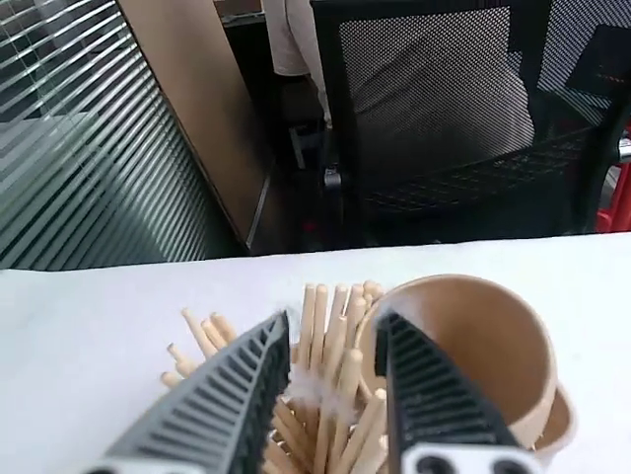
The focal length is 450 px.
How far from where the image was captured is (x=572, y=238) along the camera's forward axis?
428 mm

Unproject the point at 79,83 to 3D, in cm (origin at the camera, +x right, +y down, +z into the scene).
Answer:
(-38.0, -24.8, 75.9)

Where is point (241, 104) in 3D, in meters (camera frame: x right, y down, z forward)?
(-0.181, -0.355, 1.259)

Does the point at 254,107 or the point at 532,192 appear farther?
the point at 254,107

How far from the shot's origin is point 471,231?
72.6cm

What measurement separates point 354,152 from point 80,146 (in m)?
0.462

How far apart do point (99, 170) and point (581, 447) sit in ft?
2.563

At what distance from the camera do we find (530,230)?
2.424 feet

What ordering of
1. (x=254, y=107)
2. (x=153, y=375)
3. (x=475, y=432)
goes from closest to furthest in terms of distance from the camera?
(x=475, y=432)
(x=153, y=375)
(x=254, y=107)

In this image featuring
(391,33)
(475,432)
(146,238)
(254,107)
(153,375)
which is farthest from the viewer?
(254,107)

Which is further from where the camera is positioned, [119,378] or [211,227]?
[211,227]

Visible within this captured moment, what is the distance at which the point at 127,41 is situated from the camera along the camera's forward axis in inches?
33.71

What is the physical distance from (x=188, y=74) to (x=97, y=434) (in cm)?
84.7

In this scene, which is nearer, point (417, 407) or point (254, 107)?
point (417, 407)

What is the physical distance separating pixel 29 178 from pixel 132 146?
23.6cm

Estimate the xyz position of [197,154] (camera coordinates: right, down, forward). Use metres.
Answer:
(-0.256, -0.182, 1.067)

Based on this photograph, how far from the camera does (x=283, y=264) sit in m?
0.454

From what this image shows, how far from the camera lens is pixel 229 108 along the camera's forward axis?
119.9 cm

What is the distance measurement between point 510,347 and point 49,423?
36.3cm

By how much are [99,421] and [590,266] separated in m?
0.443

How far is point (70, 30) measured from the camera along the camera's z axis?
2.426 feet

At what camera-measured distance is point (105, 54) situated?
2.663ft

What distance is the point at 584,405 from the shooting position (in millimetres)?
325
